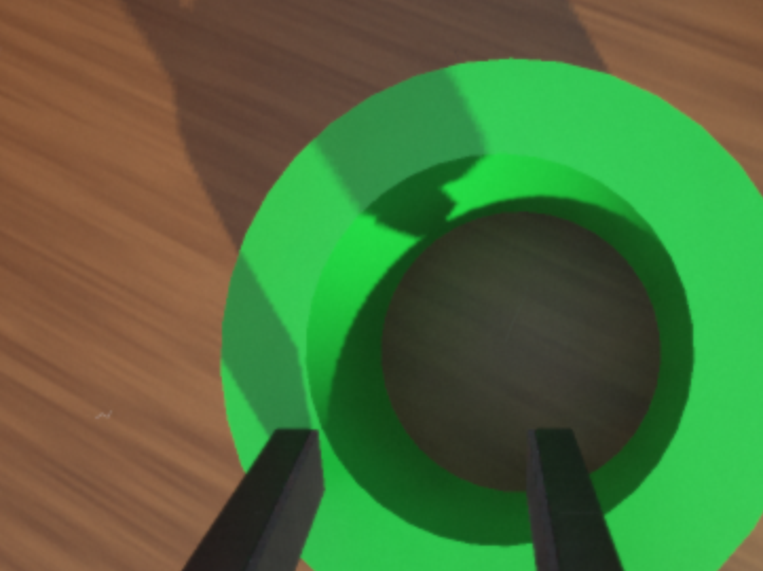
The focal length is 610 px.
### So is point column 161, row 485 left of the fingers, or right of them?
Horizontally, point column 161, row 485 is offset from the gripper to the left.

### My hand camera: how far up or down to the roll of tape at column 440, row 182 from my aim?
In the tool frame, the up-or-down offset from the tool line to the roll of tape is 4.7cm up.

### how far forward must the claw go to be level with the roll of tape
Depth-wise, along the approach, the roll of tape lies in front of the fingers by 3.6cm.

### Give me the fingertip distance to point column 210, row 282.
Distance from the fingertips to point column 210, row 282: 10.4cm.

### Approach-axis distance from fingertips to point column 161, row 485, please.
The gripper's remaining advance to be level with point column 161, row 485 is 5.2cm.

### How far left or right of the fingertips is the roll of tape?
The arm's lateral step to align the jaws with the roll of tape is 0.2cm to the right.

